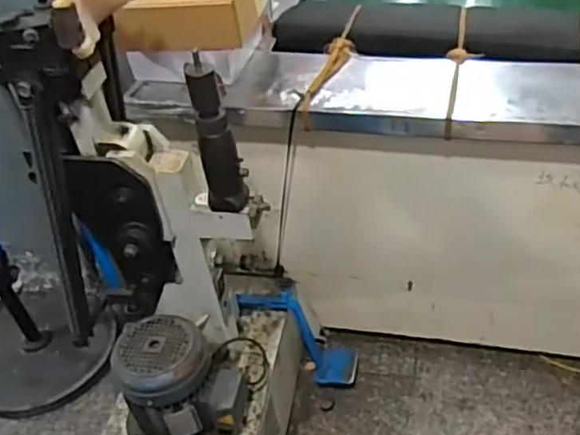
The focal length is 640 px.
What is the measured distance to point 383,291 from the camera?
1509 millimetres

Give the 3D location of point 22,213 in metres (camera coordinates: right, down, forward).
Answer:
(-0.720, -0.005, 1.799)

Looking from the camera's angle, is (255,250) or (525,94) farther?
(255,250)

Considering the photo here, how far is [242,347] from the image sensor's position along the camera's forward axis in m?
1.33

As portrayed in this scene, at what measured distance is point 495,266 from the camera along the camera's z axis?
138.8 cm

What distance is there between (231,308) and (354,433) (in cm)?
43.4

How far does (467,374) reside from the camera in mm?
1519

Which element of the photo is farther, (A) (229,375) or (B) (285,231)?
(B) (285,231)

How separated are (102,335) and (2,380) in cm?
25.3

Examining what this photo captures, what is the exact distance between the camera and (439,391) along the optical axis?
149.2 centimetres

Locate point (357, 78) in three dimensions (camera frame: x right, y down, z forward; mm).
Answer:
(133, -268, 1268)

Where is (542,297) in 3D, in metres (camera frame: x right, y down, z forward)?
(0.572, 0.180, 1.404)

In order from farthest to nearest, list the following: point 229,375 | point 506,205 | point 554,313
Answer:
point 554,313 → point 506,205 → point 229,375

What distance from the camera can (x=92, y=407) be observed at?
1566 mm

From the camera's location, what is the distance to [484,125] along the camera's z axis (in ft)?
3.72

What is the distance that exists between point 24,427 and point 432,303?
1010 millimetres

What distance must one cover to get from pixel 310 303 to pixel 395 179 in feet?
1.36

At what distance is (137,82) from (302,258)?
51.7cm

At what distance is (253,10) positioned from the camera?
121.9cm

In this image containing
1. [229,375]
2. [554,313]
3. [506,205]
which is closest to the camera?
[229,375]

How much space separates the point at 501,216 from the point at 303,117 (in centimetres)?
45.8

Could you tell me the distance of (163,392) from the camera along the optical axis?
1069 mm

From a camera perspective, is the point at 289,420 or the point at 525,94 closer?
the point at 525,94
